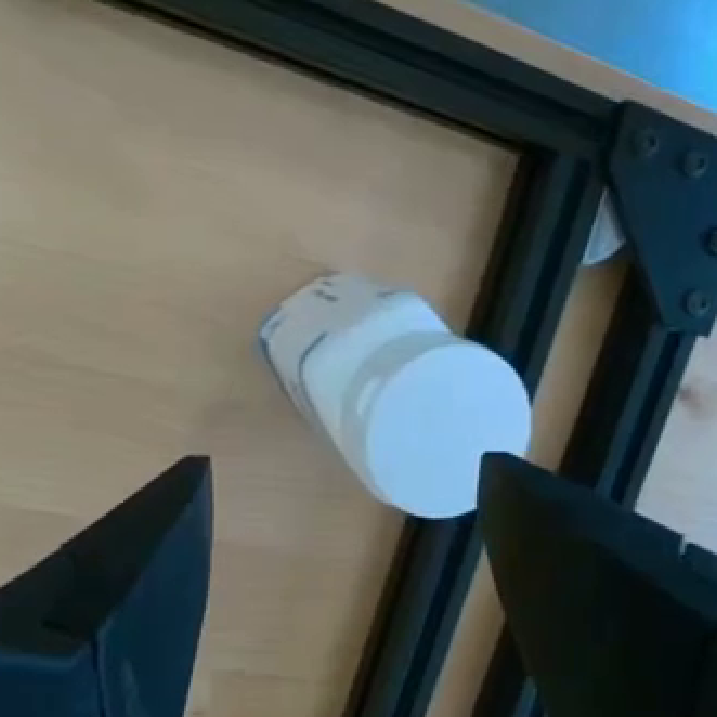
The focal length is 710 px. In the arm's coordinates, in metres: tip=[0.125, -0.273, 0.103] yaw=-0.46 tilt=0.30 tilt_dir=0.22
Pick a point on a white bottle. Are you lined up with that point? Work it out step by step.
White bottle: at (416, 401)
Spot straight below the gripper: (228, 367)
Error right in the image ≈ 0.028 m
Error up in the image ≈ 0.005 m (as if seen from straight overhead; perspective puts the point's pixel below the landing spot)
Image right, in the arm's axes = (cos(yaw), sin(yaw)) = (cos(-0.46), sin(-0.46)) = (0.896, -0.444)
Image up, in the arm's axes = (-sin(yaw), cos(yaw)) = (0.444, 0.896)
Move = error right × image right + error up × image up = 0.028 × (0.896, -0.444) + 0.005 × (0.444, 0.896) = (0.027, -0.008) m
New position = tip + move = (0.125, -0.273) + (0.027, -0.008) = (0.152, -0.281) m
Distance to move = √(0.027² + (-0.008)²) = 0.028 m
Lined up (within 0.02 m)? 0.028 ≥ 0.02, so no
